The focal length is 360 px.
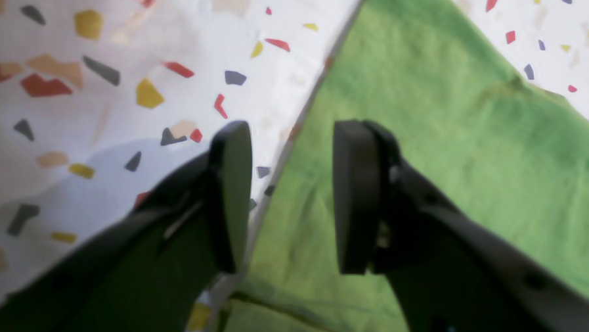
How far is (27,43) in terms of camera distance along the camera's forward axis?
0.15 metres

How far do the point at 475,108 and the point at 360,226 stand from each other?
0.525 ft

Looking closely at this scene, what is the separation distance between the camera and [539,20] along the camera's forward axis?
22.3cm

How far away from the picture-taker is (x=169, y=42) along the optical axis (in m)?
0.16

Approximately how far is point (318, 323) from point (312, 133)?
0.330 feet

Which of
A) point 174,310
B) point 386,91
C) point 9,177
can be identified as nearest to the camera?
point 174,310

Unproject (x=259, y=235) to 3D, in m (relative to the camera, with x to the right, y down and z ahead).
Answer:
(-0.018, 0.035, 0.181)

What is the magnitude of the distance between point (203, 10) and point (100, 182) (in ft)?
0.30

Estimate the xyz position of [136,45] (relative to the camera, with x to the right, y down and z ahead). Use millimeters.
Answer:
(-70, -54, 160)

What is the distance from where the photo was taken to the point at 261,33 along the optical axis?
17.6cm

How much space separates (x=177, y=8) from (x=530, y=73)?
214mm

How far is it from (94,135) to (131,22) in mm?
52

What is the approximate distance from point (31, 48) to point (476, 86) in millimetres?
226

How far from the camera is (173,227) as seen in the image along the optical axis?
81 millimetres

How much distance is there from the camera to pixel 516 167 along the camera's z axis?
22.7 centimetres

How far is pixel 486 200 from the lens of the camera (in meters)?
0.22

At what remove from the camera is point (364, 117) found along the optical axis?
0.19m

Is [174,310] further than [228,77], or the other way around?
[228,77]

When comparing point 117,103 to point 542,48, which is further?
point 542,48

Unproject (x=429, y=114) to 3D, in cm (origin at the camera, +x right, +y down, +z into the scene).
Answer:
(7.8, -2.9, 20.4)

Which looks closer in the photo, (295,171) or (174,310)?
(174,310)

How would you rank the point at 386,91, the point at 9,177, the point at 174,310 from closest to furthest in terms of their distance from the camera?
the point at 174,310 < the point at 9,177 < the point at 386,91

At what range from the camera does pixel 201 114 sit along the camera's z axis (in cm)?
17.0
